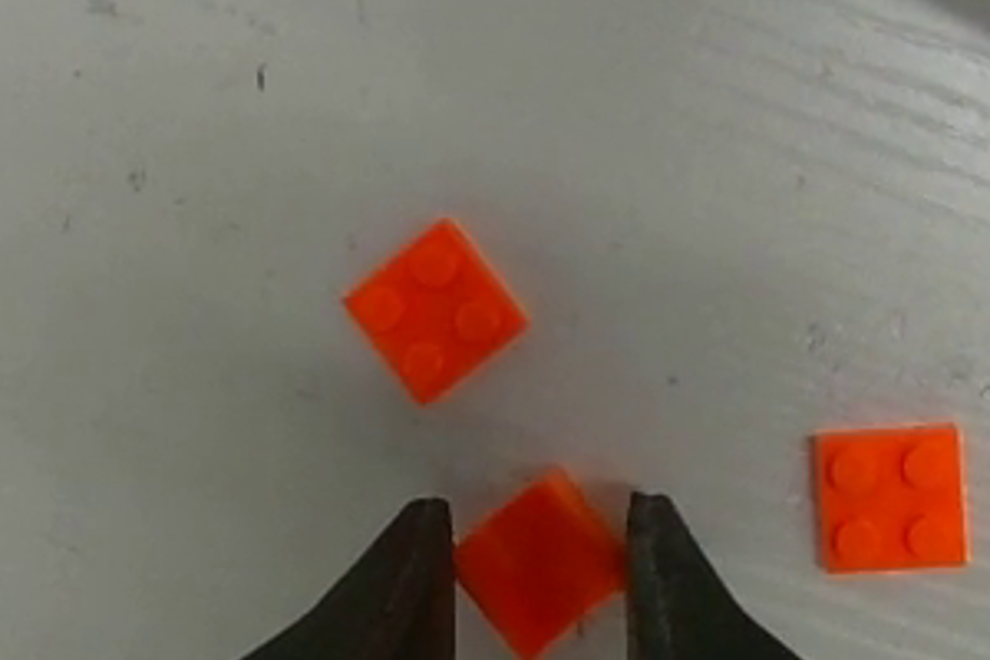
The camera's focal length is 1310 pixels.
1. The small orange brick at (889, 490) is the destination. Which way should the orange tile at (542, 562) be pushed: left or right?
1: left
2: right
2
2. Considering only width, is the orange tile too wide to pass between fingers opened to 0.042 m?
1: No
2: Yes
1
3. With an aperture of 0.03 m, is the gripper too narrow for the small orange brick at (889, 490)?
1: No
2: Yes
1
